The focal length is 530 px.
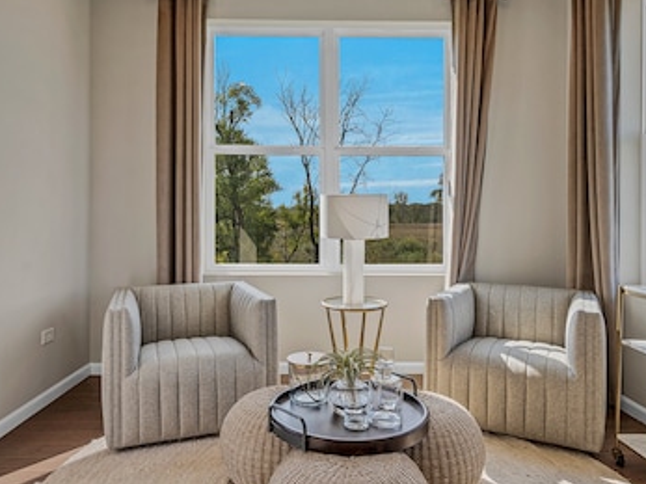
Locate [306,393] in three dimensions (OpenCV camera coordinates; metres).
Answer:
(-0.06, 0.60, 2.08)

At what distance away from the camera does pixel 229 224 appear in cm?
381

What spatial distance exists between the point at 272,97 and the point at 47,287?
75.2 inches

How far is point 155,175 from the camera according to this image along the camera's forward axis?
366 cm

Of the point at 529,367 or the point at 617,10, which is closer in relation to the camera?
the point at 529,367

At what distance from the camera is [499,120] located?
3546 millimetres

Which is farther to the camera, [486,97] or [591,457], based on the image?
[486,97]

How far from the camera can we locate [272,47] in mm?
3774

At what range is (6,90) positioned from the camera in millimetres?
2792

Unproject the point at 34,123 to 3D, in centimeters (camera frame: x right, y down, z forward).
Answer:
(-160, -66, 304)

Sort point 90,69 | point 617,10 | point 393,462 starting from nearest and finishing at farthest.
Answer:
point 393,462 → point 617,10 → point 90,69

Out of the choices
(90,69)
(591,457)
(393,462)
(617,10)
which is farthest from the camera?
(90,69)

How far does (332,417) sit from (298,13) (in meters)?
2.84

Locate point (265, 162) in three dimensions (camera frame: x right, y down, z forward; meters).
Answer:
(-0.40, -0.56, 3.79)

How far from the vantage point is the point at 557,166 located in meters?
3.52

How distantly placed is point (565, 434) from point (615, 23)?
2.36m

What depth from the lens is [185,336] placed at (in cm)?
309

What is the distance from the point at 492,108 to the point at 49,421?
3.31m

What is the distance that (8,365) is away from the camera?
2835 millimetres

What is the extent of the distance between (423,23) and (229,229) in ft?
6.48

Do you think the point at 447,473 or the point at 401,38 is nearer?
the point at 447,473

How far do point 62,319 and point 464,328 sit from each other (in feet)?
8.14

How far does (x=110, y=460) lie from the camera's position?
2461mm
